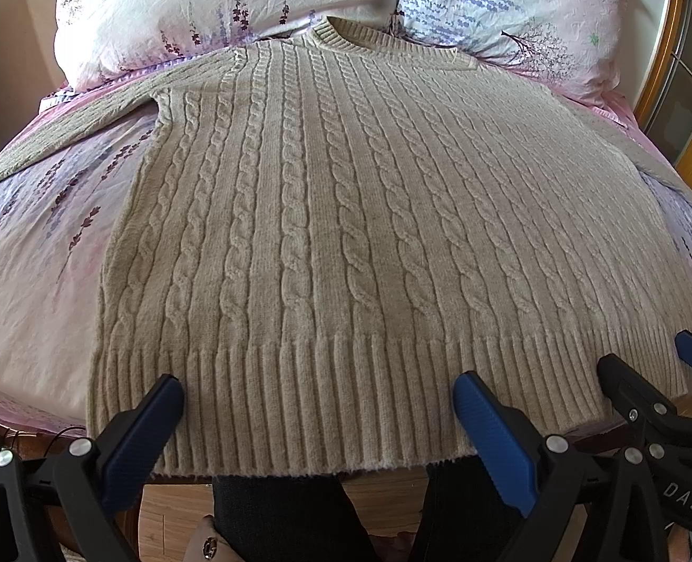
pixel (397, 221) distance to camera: 16.1 centimeters
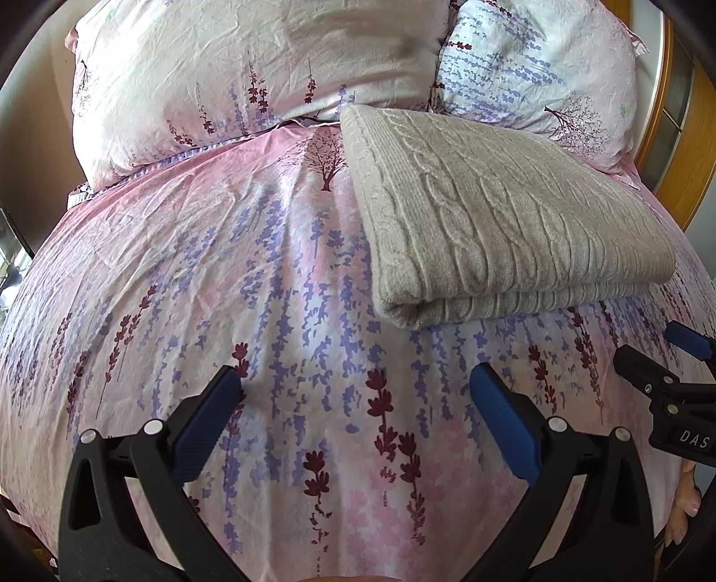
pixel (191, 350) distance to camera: 12.1 centimeters
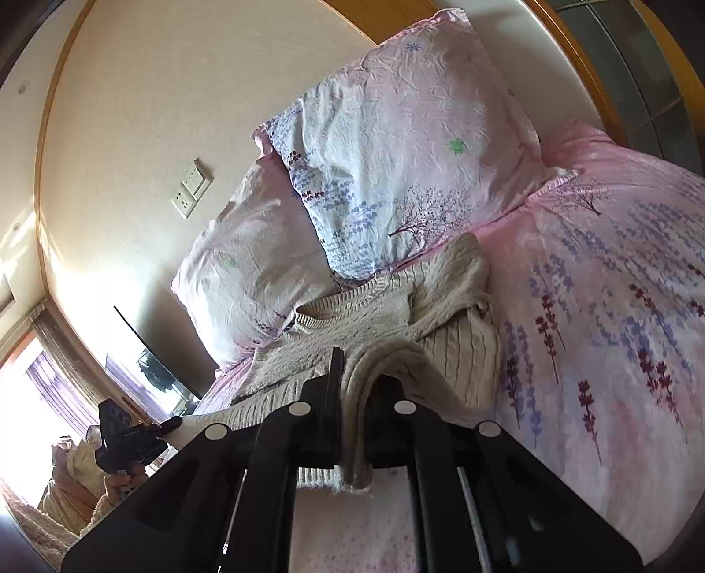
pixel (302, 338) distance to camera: 51.9 centimeters
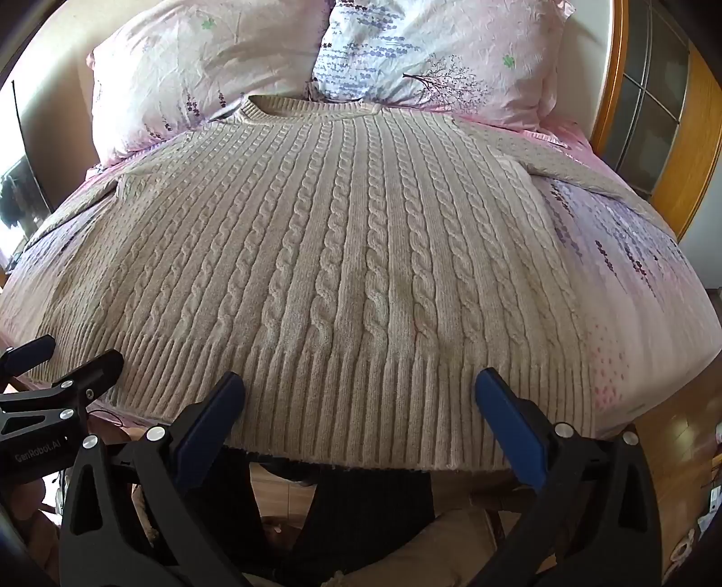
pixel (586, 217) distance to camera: 20.1 centimeters
